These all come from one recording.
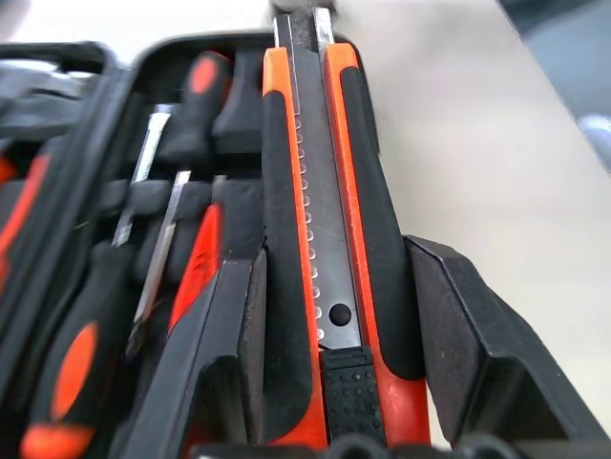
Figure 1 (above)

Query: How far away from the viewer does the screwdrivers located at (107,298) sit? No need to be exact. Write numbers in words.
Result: Fifteen centimetres.
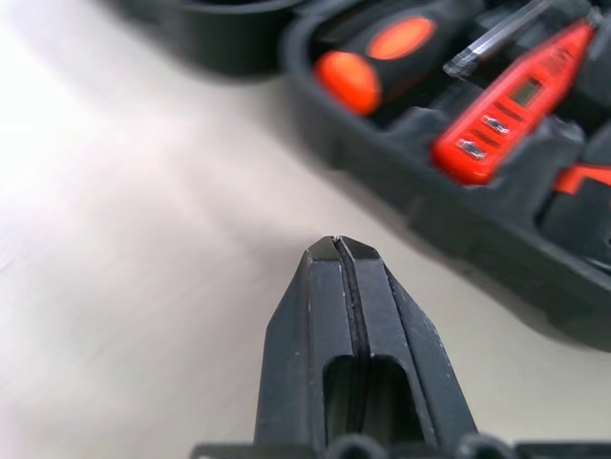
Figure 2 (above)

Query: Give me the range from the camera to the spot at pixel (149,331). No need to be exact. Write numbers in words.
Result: Ten centimetres.
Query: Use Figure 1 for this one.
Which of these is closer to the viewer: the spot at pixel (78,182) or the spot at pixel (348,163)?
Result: The spot at pixel (348,163).
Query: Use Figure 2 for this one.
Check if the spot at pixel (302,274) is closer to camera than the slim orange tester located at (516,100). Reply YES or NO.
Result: YES.
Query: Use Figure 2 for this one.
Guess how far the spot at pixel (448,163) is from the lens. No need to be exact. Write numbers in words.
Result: Ten centimetres.
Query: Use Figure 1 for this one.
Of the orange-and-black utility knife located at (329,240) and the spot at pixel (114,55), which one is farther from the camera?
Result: The spot at pixel (114,55).
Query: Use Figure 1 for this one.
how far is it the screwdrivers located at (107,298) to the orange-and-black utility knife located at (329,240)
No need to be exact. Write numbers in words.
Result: Eleven centimetres.
